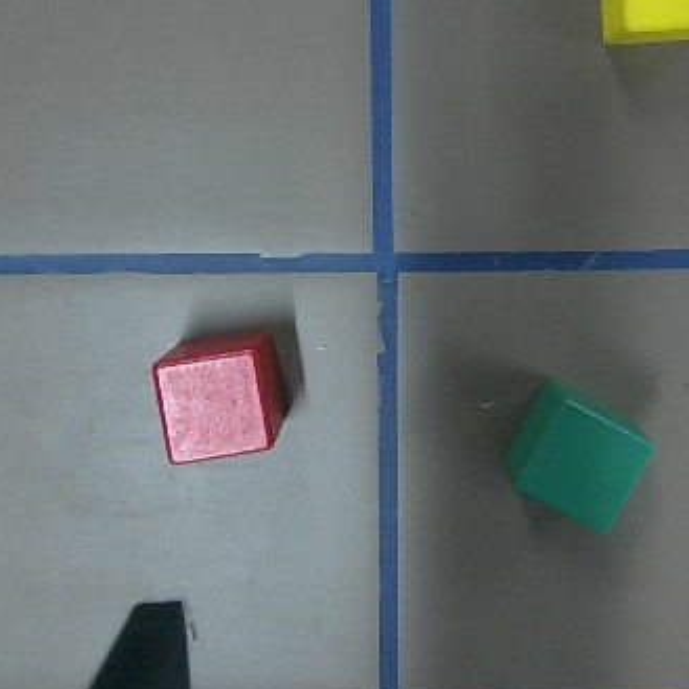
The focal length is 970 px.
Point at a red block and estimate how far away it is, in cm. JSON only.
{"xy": [218, 386], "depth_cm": 44.9}
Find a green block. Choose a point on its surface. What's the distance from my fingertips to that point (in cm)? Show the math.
Where the fingertips would meet: pixel (474, 618), depth ≈ 16.0 cm
Green block: pixel (576, 459), depth ≈ 45.0 cm
Ahead = object depth − fingertip depth = 45.0 − 16.0 = 29.0 cm
Right of the fingertips ≈ 7.0 cm
Down from the fingertips ≈ 3.0 cm
Distance = √(ahead² + right² + down²) = √(29.0² + 7.0² + 3.0²) = 30.0 cm
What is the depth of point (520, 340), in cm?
49.5
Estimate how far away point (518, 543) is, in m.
0.51
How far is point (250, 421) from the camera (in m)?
0.45
